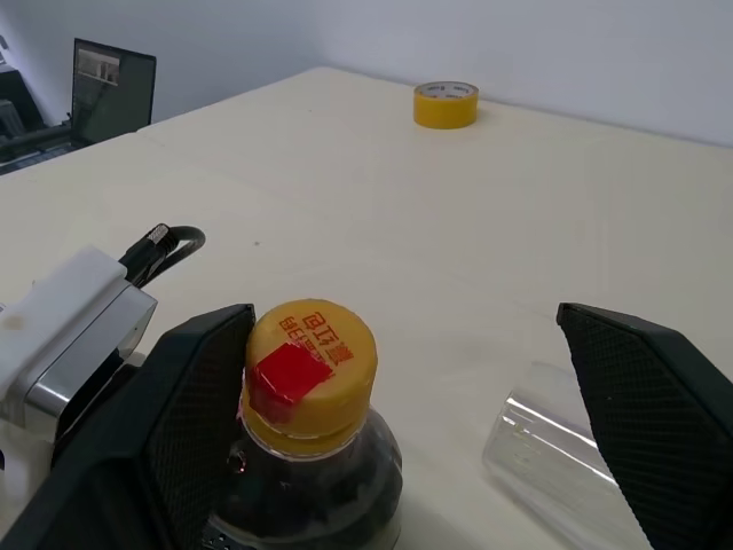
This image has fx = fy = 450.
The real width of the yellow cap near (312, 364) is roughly 2.6 cm.
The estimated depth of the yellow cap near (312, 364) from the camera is 9.3 cm.
